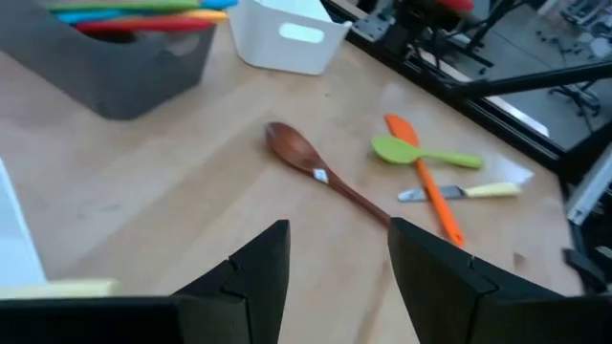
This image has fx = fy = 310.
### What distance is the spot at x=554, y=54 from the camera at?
4470 millimetres, roughly.

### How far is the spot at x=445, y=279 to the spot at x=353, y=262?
Roughly 208 millimetres in a straight line.

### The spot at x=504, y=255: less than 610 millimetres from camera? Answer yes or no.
Yes.

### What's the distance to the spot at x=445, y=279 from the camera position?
69 millimetres.

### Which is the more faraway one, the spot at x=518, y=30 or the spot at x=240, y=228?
The spot at x=518, y=30 sits farther back.

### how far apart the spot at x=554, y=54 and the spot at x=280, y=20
About 5705 millimetres.

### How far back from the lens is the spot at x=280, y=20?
Looks like 352 millimetres.

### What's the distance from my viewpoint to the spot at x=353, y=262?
Its depth is about 270 millimetres.

